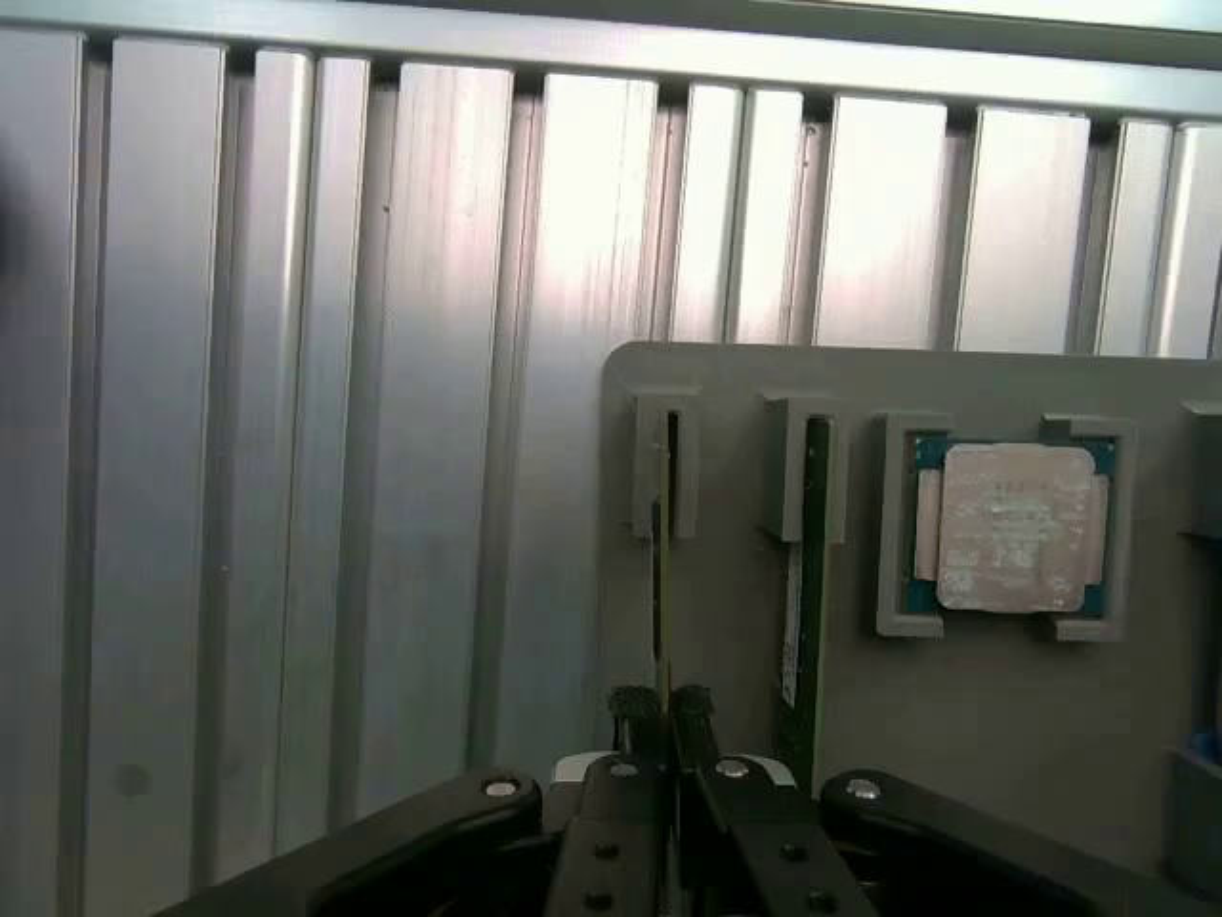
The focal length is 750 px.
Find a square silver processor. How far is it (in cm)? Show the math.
Pixel: (1020, 501)
Endpoints: (1017, 611), (1026, 443)
Size in pixels = sqrt((1026 - 1017)^2 + (611 - 443)^2) = 168 px
Real size: about 4.3 cm
Distance from the camera = focal length * real size / size in pixels = 750 * 4.3 / 168 = 19.2 cm
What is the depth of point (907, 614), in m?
0.194
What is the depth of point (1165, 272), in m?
0.207
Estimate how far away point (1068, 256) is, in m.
0.206
